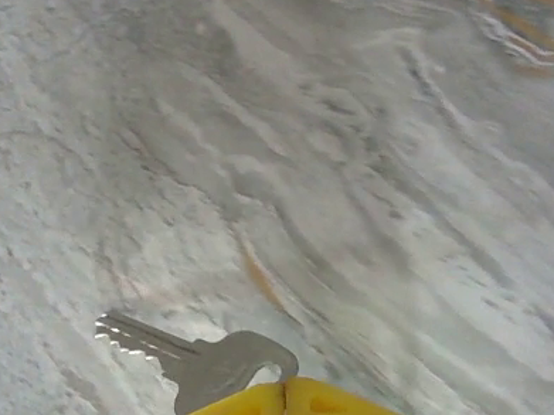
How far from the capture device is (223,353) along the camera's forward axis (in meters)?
0.133

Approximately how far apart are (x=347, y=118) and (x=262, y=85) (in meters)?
0.020

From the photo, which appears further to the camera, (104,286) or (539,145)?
(104,286)

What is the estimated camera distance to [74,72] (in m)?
0.131

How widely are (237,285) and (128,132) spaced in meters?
0.044

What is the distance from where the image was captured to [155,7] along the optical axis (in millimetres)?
125

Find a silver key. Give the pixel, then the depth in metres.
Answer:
(194, 363), 0.134 metres

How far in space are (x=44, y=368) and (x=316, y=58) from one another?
0.104 metres

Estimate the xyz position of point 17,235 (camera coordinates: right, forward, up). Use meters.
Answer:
(-0.066, 0.140, -0.007)

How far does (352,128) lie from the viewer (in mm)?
121

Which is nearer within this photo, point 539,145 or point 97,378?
point 539,145

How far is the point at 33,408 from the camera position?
0.146 meters

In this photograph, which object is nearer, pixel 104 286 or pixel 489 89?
pixel 489 89

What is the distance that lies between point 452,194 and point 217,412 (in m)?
0.069

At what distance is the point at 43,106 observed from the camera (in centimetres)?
13.4

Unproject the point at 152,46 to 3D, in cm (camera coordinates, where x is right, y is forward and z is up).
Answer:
(-2.9, 12.7, 3.7)

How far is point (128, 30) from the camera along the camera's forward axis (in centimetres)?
12.7

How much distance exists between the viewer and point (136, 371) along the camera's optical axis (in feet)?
0.456
